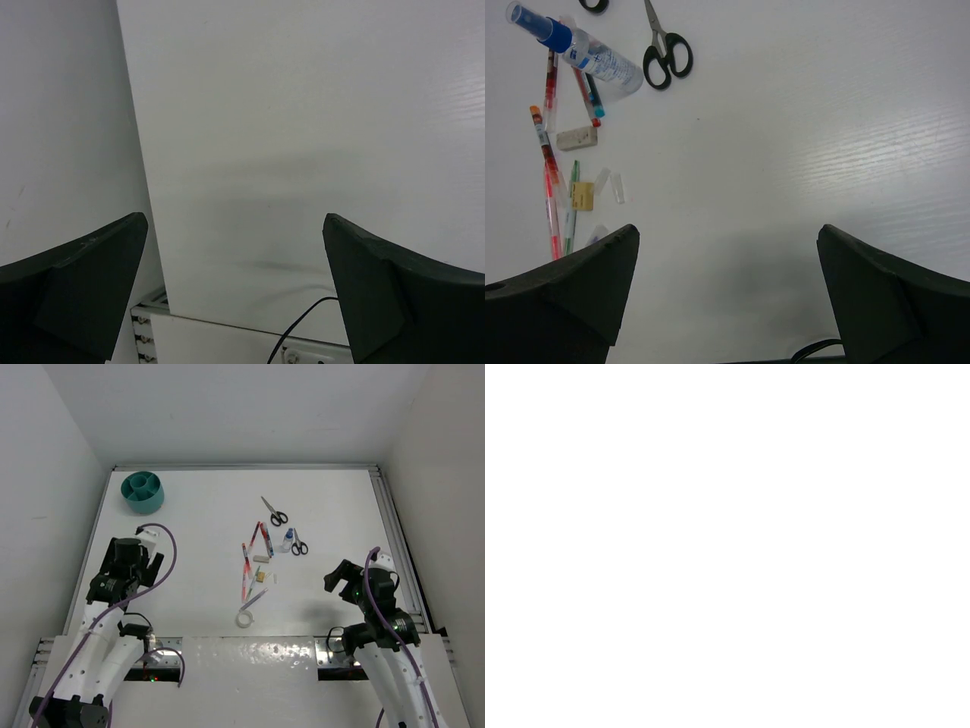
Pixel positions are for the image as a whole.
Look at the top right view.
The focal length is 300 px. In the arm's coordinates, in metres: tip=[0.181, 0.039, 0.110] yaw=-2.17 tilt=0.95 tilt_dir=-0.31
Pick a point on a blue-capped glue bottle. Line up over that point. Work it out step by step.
Blue-capped glue bottle: at (583, 49)
Spot straight below the gripper: (780, 217)
Gap right in the picture: about -0.150 m
Gap up in the picture: about 0.145 m
Picture right, in the arm's axes = (cos(yaw), sin(yaw)) = (cos(-2.17), sin(-2.17)) = (-0.564, -0.826)
Picture up, in the arm's axes = (-sin(yaw), cos(yaw)) = (0.826, -0.564)
Move = gap right * picture right + gap up * picture up = -0.150 * (-0.564, -0.826) + 0.145 * (0.826, -0.564) = (0.204, 0.042) m
Goal = tip + move = (0.181, 0.039) + (0.204, 0.042) = (0.385, 0.081) m
Length of the move = sqrt(0.204^2 + 0.042^2) = 0.208 m
Already lined up (within 0.02 m)? 0.208 >= 0.02, so no
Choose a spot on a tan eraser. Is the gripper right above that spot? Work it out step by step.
Tan eraser: at (582, 194)
Spot straight below the gripper: (780, 217)
Gap right in the picture: about -0.222 m
Gap up in the picture: about 0.024 m
Picture right, in the arm's axes = (cos(yaw), sin(yaw)) = (cos(-2.17), sin(-2.17)) = (-0.564, -0.826)
Picture up, in the arm's axes = (-sin(yaw), cos(yaw)) = (0.826, -0.564)
Move = gap right * picture right + gap up * picture up = -0.222 * (-0.564, -0.826) + 0.024 * (0.826, -0.564) = (0.145, 0.170) m
Goal = tip + move = (0.181, 0.039) + (0.145, 0.170) = (0.326, 0.209) m
Length of the move = sqrt(0.145^2 + 0.170^2) = 0.223 m
Lined up (within 0.02 m)? 0.223 >= 0.02, so no
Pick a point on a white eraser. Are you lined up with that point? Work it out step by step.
White eraser: at (577, 137)
Spot straight below the gripper: (780, 217)
Gap right in the picture: about -0.231 m
Gap up in the picture: about 0.089 m
Picture right, in the arm's axes = (cos(yaw), sin(yaw)) = (cos(-2.17), sin(-2.17)) = (-0.564, -0.826)
Picture up, in the arm's axes = (-sin(yaw), cos(yaw)) = (0.826, -0.564)
Move = gap right * picture right + gap up * picture up = -0.231 * (-0.564, -0.826) + 0.089 * (0.826, -0.564) = (0.204, 0.141) m
Goal = tip + move = (0.181, 0.039) + (0.204, 0.141) = (0.385, 0.180) m
Length of the move = sqrt(0.204^2 + 0.141^2) = 0.248 m
Lined up (within 0.02 m)? 0.248 >= 0.02, so no
